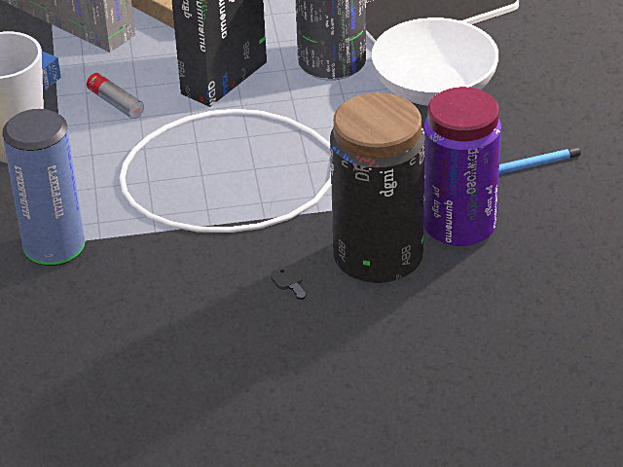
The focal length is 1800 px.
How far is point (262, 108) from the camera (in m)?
1.69
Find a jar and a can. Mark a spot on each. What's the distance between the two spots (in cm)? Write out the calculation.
Jar: pixel (461, 165), depth ≈ 146.9 cm
Can: pixel (44, 186), depth ≈ 146.9 cm
Difference in the image plane ≈ 34.1 cm
Depth difference = 146.9 − 146.9 = 0.0 cm
Straight-line distance = √(difference in the image plane² + depth difference²) = √(34.1² + 0.0²) = 34.1 cm
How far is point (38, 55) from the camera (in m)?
1.58
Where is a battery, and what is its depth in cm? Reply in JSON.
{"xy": [115, 95], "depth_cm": 168.3}
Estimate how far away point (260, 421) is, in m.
1.39
